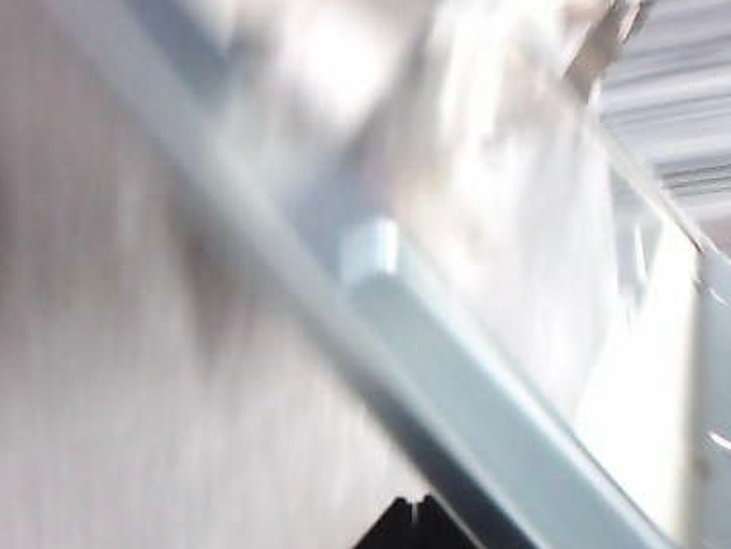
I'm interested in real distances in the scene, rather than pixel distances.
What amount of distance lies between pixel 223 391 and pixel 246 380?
0.46 inches

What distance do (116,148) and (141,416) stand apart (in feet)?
0.21

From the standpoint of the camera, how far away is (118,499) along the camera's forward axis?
18.6 centimetres

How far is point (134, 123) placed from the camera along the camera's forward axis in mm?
208

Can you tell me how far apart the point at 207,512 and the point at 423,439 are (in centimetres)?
10.5

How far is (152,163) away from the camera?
0.21 m

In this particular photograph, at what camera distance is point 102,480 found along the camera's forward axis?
7.21 inches

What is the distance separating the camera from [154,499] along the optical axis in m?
0.20

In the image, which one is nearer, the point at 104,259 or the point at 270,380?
the point at 104,259

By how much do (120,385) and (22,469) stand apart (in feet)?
0.10

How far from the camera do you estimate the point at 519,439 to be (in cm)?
13.5

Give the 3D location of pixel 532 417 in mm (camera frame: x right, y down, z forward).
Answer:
(30, 26, 143)

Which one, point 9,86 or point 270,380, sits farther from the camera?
point 270,380

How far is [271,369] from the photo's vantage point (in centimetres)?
25.1

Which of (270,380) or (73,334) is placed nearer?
(73,334)

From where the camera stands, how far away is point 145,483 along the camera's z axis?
0.639ft

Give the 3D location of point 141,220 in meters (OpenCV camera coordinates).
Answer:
(-0.055, -0.013, 0.206)

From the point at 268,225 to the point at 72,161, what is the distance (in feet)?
0.15

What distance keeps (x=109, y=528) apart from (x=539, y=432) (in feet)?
0.33

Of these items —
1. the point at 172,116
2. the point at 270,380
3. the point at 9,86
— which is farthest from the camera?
the point at 270,380

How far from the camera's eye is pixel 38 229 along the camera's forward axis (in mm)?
177

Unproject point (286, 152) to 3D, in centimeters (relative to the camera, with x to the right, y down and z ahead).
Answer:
(-2.3, -3.5, 23.8)

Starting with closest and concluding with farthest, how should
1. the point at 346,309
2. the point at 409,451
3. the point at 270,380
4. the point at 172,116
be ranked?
the point at 409,451, the point at 346,309, the point at 172,116, the point at 270,380
